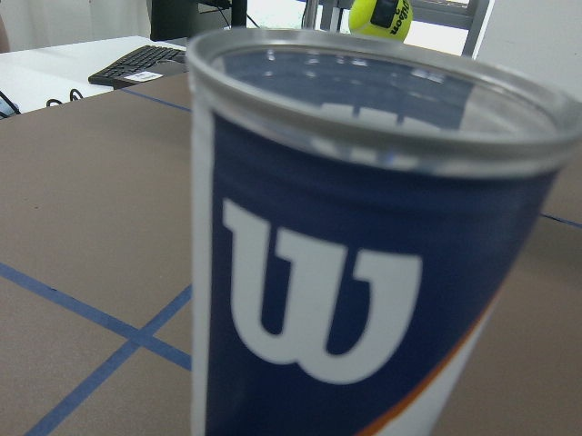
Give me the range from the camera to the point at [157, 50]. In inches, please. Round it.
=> 53 in
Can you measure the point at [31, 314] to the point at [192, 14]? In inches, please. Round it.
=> 37 in
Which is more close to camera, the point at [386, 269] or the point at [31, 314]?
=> The point at [386, 269]
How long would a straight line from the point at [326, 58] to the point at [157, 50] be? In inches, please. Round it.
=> 55 in
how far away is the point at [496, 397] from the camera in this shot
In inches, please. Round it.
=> 11 in
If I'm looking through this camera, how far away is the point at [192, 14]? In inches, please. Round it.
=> 41 in
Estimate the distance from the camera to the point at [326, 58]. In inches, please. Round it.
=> 4 in
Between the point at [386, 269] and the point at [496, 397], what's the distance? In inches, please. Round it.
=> 11 in
